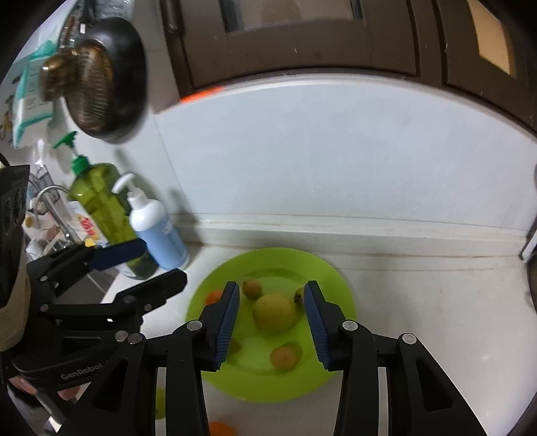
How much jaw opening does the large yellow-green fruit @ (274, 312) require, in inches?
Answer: Something like 1.9 in.
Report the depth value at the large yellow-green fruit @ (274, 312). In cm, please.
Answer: The camera is 21.3 cm from the large yellow-green fruit @ (274, 312).
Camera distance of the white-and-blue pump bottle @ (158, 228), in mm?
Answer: That's 270 mm.
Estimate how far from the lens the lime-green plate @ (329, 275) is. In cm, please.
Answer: 26.8 cm.
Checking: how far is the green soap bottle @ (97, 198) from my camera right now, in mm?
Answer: It's 222 mm away.
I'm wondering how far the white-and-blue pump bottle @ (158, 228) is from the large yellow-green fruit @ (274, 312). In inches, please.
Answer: My estimate is 7.9 in.
